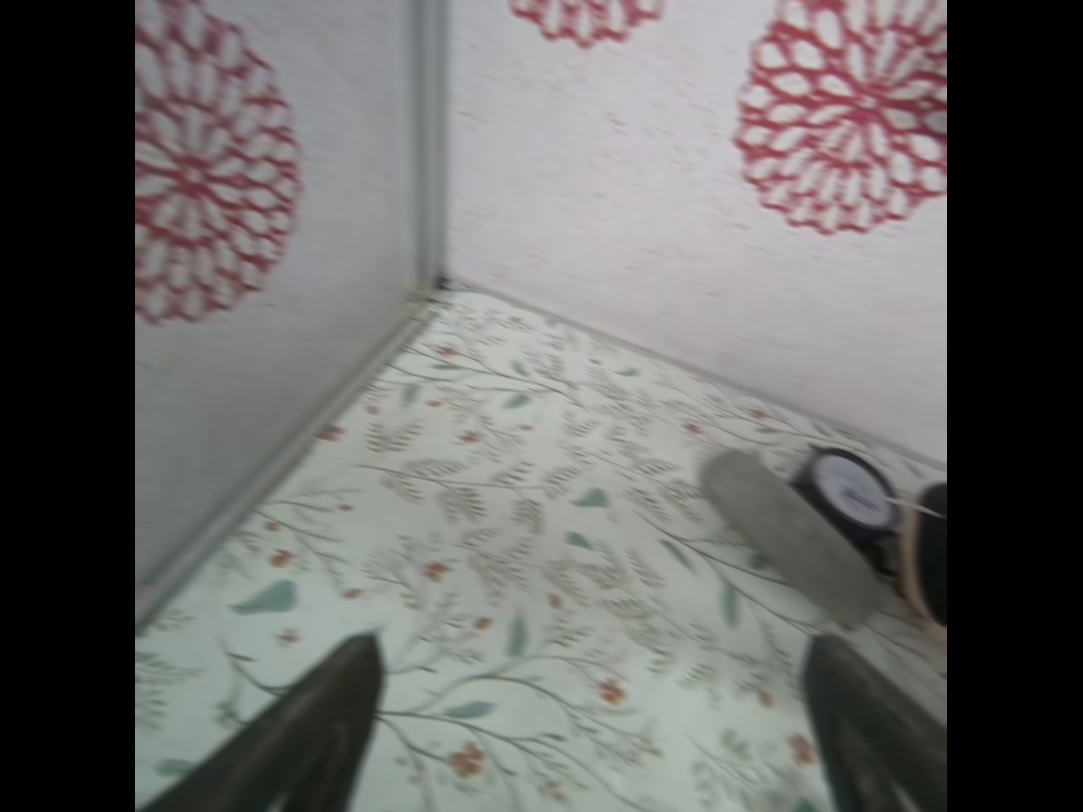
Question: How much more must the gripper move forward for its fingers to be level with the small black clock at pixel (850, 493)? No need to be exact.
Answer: 266 mm or so.

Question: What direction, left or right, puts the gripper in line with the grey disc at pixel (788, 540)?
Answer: The answer is right.

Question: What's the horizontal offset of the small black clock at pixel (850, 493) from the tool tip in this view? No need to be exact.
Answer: About 221 mm right.

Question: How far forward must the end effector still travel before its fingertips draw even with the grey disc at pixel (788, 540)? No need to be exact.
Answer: 210 mm more.

